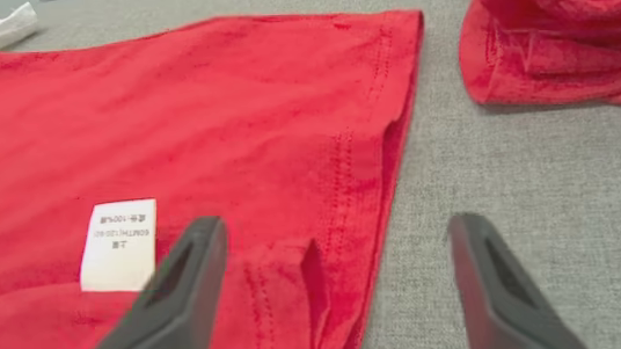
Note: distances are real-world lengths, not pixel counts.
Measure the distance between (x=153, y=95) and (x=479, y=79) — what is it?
15.3cm

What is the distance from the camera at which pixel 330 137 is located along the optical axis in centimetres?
21.1

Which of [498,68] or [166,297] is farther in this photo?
[498,68]

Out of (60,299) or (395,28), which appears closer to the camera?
(60,299)

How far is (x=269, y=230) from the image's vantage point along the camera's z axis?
19.9 cm

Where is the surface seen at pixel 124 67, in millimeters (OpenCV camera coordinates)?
(-96, -56, 300)

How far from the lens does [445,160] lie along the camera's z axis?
0.677ft

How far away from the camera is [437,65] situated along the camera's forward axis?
0.247 meters

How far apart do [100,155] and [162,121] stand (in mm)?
31

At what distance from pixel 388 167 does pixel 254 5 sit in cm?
17.6

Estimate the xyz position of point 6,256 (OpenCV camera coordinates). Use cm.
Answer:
(-11.9, 3.2, 22.4)

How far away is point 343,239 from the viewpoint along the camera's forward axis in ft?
0.622

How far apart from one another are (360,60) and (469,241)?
16.7 cm

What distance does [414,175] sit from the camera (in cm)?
20.5

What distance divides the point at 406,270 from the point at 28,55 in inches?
10.36

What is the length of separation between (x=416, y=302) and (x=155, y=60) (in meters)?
0.186

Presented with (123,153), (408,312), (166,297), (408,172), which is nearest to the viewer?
(166,297)

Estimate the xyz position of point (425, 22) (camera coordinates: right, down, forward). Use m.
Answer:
(0.057, -0.073, 0.275)

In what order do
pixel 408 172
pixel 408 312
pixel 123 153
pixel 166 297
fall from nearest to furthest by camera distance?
pixel 166 297 < pixel 408 312 < pixel 408 172 < pixel 123 153

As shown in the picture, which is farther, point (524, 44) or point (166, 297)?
point (524, 44)

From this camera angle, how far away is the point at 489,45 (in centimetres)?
23.7

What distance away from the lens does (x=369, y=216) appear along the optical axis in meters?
0.192

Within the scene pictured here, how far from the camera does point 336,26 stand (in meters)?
0.266
